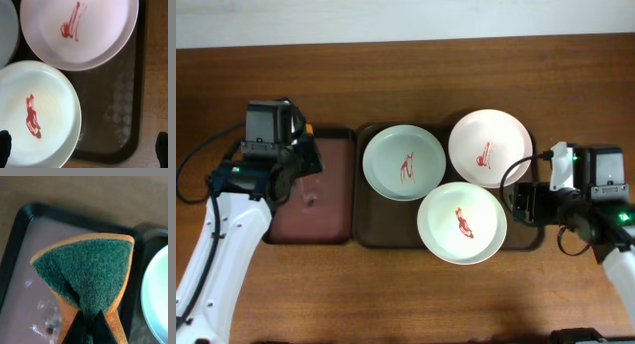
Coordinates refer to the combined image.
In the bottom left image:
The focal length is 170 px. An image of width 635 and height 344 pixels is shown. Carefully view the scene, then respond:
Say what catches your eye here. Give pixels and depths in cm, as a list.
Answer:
- maroon tray (20, 271): 26.2 cm

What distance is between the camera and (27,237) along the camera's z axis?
0.889 feet

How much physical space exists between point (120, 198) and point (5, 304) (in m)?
0.257

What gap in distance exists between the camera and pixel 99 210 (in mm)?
296

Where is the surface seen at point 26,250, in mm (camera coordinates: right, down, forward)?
(-89, -15, 268)

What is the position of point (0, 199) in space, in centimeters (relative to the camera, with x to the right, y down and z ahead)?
(-13.4, -9.8, 28.0)

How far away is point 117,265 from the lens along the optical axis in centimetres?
8.7

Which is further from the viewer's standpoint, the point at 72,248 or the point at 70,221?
the point at 70,221

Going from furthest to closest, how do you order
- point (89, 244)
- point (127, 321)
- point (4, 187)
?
point (4, 187), point (127, 321), point (89, 244)

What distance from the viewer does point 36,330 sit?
0.251 meters

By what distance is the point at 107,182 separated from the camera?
307 millimetres

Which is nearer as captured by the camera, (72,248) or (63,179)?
(72,248)

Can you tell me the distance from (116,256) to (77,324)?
37mm

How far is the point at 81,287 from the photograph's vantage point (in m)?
0.087

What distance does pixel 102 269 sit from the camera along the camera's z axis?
0.282ft

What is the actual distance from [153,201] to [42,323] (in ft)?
0.937

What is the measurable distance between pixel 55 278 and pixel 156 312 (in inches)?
9.44

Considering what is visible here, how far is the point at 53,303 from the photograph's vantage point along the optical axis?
0.260 metres
